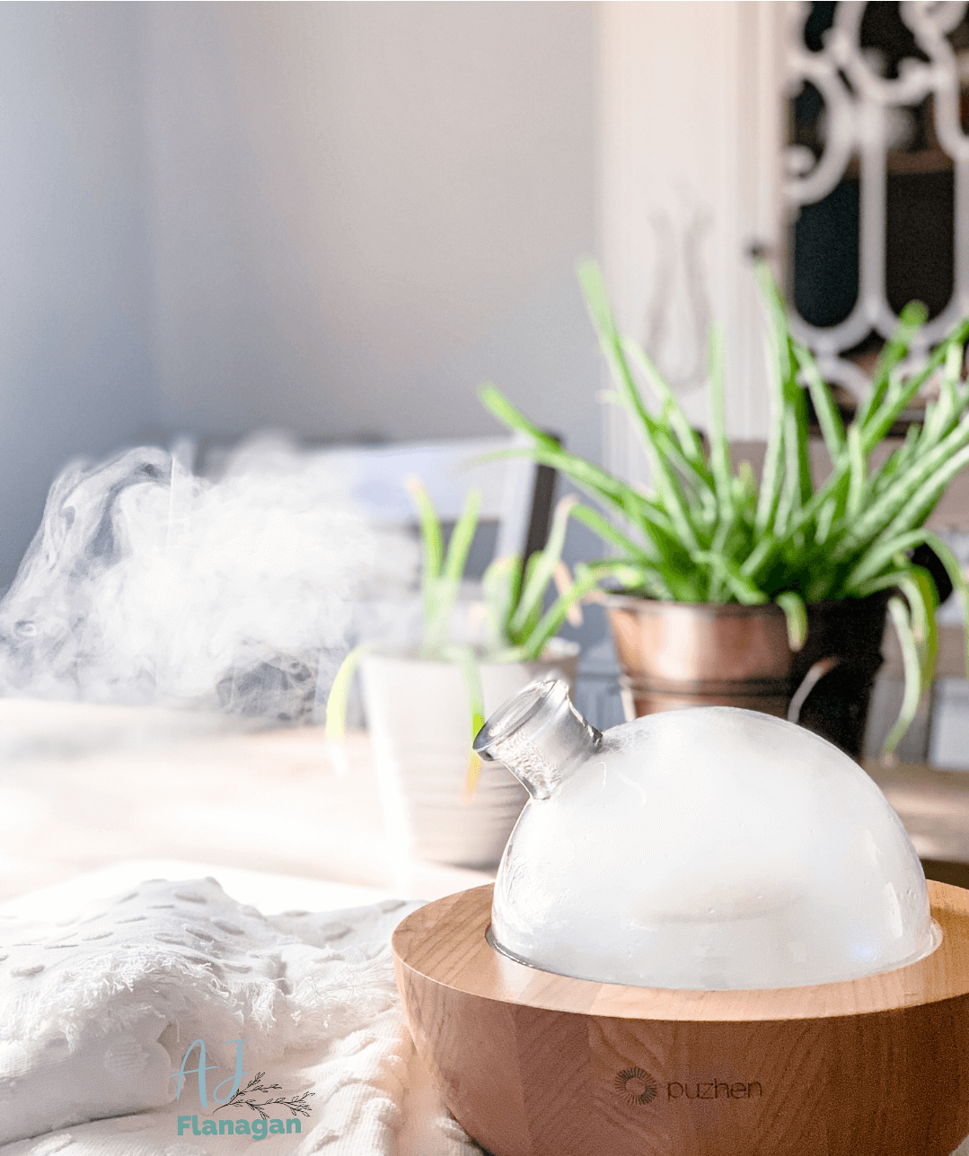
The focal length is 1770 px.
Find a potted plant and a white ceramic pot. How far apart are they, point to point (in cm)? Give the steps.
Potted plant: pixel (458, 691), depth ≈ 77.5 cm
White ceramic pot: pixel (444, 751), depth ≈ 77.7 cm
Offset across the image ≈ 2.7 cm
Depth offset = 77.7 - 77.5 = 0.2 cm
Distance = sqrt(offset across the image^2 + depth offset^2) = sqrt(2.7^2 + 0.2^2) = 2.7 cm
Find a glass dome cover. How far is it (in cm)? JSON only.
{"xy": [698, 853], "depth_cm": 50.6}
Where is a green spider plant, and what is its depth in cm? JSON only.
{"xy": [499, 599], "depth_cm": 82.3}
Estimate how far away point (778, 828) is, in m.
0.51
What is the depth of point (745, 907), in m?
0.50
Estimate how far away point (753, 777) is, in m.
0.52
